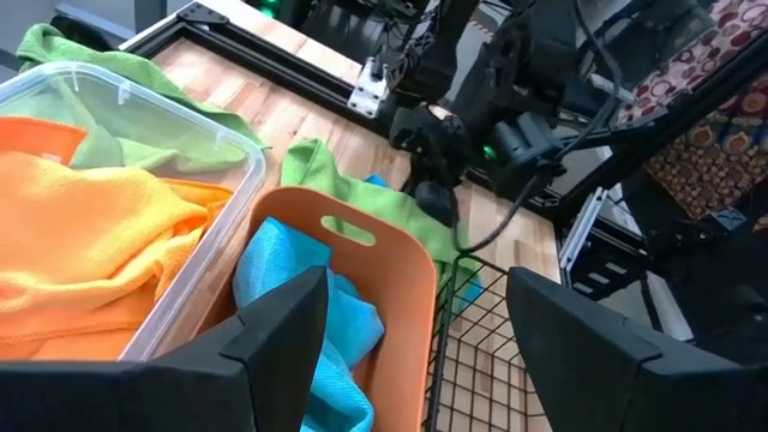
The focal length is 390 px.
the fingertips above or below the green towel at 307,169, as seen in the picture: below
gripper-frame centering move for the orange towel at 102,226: 0.214 m to the left, 0.043 m down
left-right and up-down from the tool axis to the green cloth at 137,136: 0.233 m to the left, 0.008 m up
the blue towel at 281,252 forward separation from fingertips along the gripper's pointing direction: 0.232 m
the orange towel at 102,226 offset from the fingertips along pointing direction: 0.160 m
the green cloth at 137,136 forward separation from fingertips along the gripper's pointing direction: 0.250 m
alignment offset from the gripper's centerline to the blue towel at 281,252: 0.109 m to the left, 0.097 m down
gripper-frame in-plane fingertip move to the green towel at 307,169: 0.113 m to the left, 0.056 m down
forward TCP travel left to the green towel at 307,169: 0.397 m
